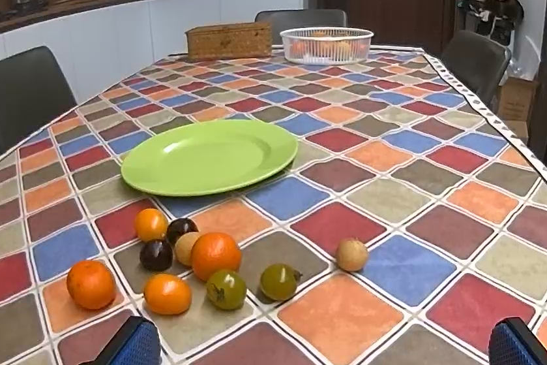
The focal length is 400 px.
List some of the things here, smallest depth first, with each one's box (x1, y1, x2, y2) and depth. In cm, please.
dark purple fruit: [140, 238, 173, 272]; 30.7 cm
dark purple fruit: [166, 218, 198, 246]; 33.3 cm
green oval plate: [121, 119, 298, 197]; 49.9 cm
dark gray chair: [441, 30, 510, 111]; 81.4 cm
white plastic basket: [280, 27, 374, 65]; 98.6 cm
brown wicker basket: [186, 22, 271, 60]; 110.0 cm
dark gray chair: [255, 9, 347, 44]; 142.9 cm
cardboard box: [496, 78, 538, 123]; 196.3 cm

